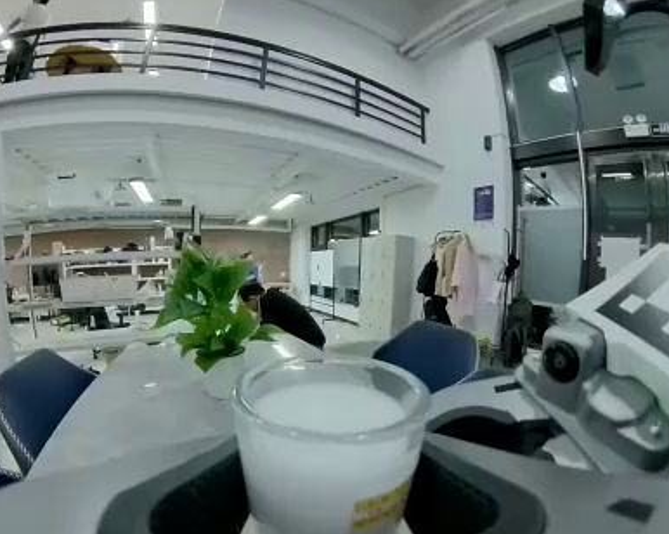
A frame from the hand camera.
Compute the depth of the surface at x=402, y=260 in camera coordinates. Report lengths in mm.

I'd say 4260 millimeters.

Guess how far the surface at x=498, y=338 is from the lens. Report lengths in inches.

About 116.1 inches.

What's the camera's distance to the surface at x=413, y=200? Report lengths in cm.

Roughly 442.0 centimeters from the viewpoint.

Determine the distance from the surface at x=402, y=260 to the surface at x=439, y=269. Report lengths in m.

About 1.006 meters, straight-line.

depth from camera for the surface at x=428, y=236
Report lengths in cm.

Looks like 411.9 centimeters.

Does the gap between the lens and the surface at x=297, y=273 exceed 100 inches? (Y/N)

Y.

